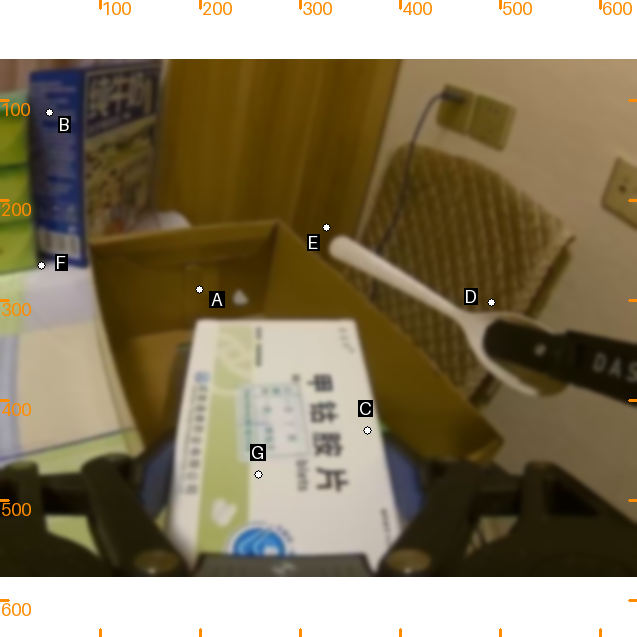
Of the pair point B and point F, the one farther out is point F.
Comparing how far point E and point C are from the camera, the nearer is point C.
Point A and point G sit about 37 cm from each other.
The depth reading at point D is 70 cm.
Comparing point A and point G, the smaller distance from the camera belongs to point G.
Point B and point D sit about 73 cm from each other.
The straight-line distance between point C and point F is 58 cm.
